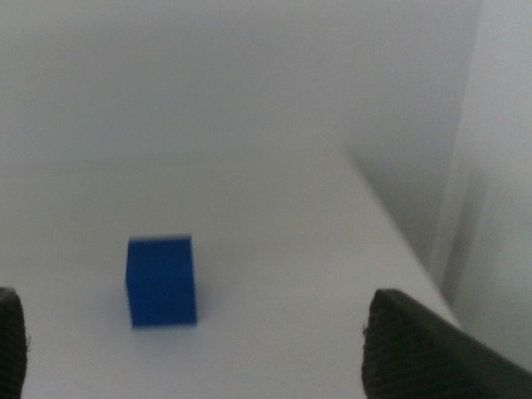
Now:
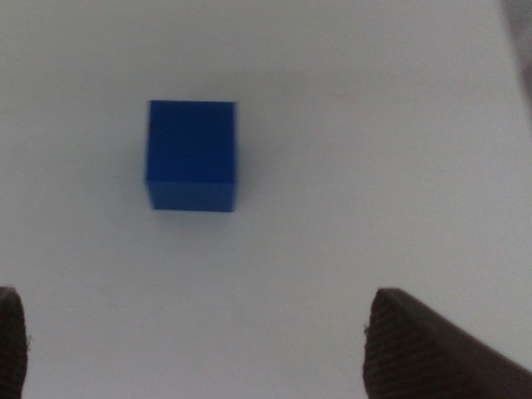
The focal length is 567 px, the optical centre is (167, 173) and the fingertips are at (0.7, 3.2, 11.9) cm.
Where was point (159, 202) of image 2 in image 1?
[137, 316]
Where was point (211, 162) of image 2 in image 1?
[176, 273]
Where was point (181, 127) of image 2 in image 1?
[152, 255]
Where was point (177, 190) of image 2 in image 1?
[151, 295]
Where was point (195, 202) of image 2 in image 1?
[166, 312]
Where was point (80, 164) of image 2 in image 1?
[72, 305]
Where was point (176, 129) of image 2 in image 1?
[148, 257]
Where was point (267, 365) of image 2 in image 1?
out of view
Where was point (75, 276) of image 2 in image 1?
[65, 380]
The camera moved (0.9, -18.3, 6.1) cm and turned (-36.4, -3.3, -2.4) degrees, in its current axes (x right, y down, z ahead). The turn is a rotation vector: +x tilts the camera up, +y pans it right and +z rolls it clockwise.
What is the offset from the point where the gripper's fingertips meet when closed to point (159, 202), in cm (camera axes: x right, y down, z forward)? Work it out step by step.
Same point in image 1: (137, 316)
Lens distortion: small
Corrected for the turn = (137, 316) rotated by (36.4, 3.3, 2.4) degrees = (172, -60)
Parallax in y = -60 - 202 = -262 px
Pixels from centre = -60 - 173 = -233 px
Depth = (focal length × move down - pixels from centre × move ahead) / parallax = (567 × (-18.3) - (-233) × 6.1) / (-262) = (-10376.1 - (-1421.3)) / (-262) = -8954.8 / (-262) = 34.2 cm
Right of the camera = (x - centre x) × depth / focal length = (159 - 167) × 34.2 / 567 = -0.5 cm
Down from the camera = (y - centre y) × depth / focal length = (202 - 173) × 34.2 / 567 = 1.7 cm
Offset = (right, down, depth) - fingertips = (-0.5, 1.7, 34.2) - (0.7, 3.2, 11.9) = (-1.2, -1.5, 22.3) cm
Is that point where the fingertips would close? no
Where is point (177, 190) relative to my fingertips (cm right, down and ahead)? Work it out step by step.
Same point in image 1: (151, 295)
Lens distortion: small
Corrected for the turn = (151, 295) rotated by (36.4, 3.3, 2.4) degrees = (188, -83)
Parallax in y = -83 - 190 = -273 px
Pixels from centre = -83 - 173 = -256 px
Depth = (focal length × move down - pixels from centre × move ahead) / parallax = (567 × (-18.3) - (-256) × 6.1) / (-273) = (-10376.1 - (-1561.6)) / (-273) = -8814.5 / (-273) = 32.3 cm
Right of the camera = (x - centre x) × depth / focal length = (177 - 167) × 32.3 / 567 = 0.6 cm
Down from the camera = (y - centre y) × depth / focal length = (190 - 173) × 32.3 / 567 = 1.0 cm
Offset = (right, down, depth) - fingertips = (0.6, 1.0, 32.3) - (0.7, 3.2, 11.9) = (-0.1, -2.2, 20.4) cm
Is that point where the fingertips would close? no
